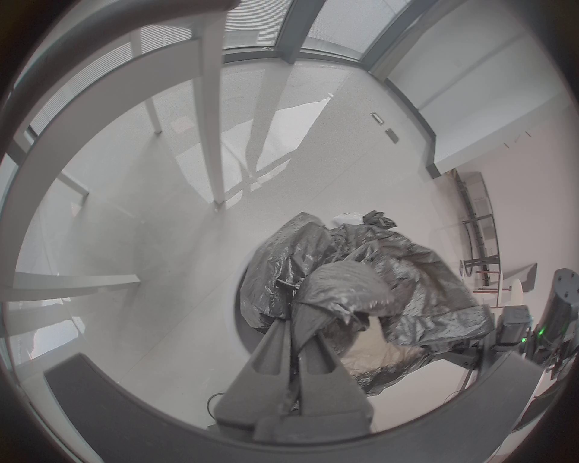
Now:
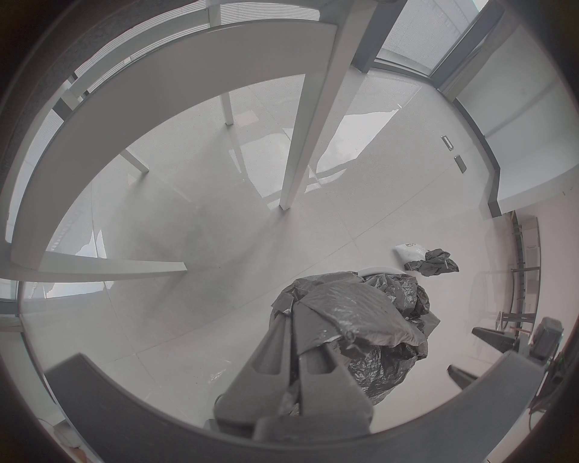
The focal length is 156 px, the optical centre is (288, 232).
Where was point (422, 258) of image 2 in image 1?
[360, 222]
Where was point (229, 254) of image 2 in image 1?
[176, 256]
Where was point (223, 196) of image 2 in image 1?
[160, 202]
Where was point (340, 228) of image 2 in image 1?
[276, 210]
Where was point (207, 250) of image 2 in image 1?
[155, 258]
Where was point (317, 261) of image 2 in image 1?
[260, 245]
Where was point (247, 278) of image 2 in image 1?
[198, 275]
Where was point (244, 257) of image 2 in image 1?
[190, 256]
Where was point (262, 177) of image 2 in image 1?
[195, 177]
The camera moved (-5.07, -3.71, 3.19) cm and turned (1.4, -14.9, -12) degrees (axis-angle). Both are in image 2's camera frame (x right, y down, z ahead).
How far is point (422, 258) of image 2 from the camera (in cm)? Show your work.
Same point in image 1: (360, 222)
Lens distortion: too large to triangulate
Depth by eye: about 37.7 cm
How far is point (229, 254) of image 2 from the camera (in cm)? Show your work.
Same point in image 1: (176, 256)
Lens distortion: too large to triangulate
Depth by eye: about 38.9 cm
